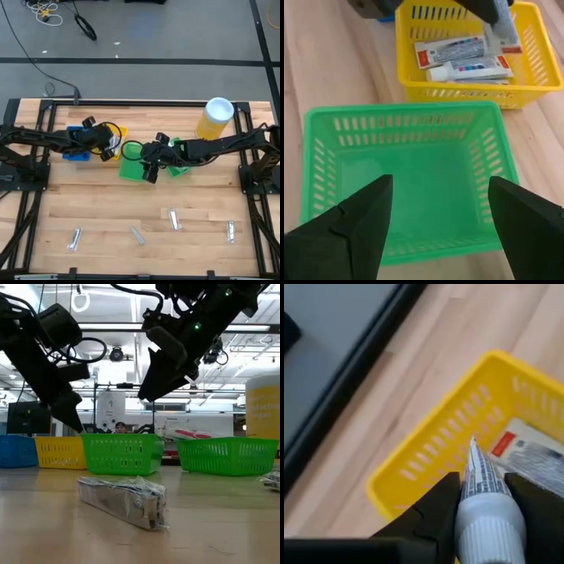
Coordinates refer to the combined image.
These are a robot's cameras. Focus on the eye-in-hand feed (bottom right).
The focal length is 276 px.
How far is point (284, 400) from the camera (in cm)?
172.3
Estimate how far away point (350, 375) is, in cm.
26.8
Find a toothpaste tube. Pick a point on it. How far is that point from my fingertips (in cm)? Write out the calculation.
Where the fingertips would meet: pixel (483, 487), depth ≈ 11.0 cm
Toothpaste tube: pixel (483, 506), depth ≈ 7.9 cm
Forward = object depth - fingertip depth = 7.9 - 11.0 = -3.1 cm
Right of the fingertips ≈ -0.3 cm
Down from the fingertips ≈ 0.0 cm
Straight-line distance = sqrt(forward^2 + right^2 + down^2) = sqrt((-3.1)^2 + (-0.3)^2 + 0.0^2) = 3.1 cm
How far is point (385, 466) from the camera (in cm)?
15.9
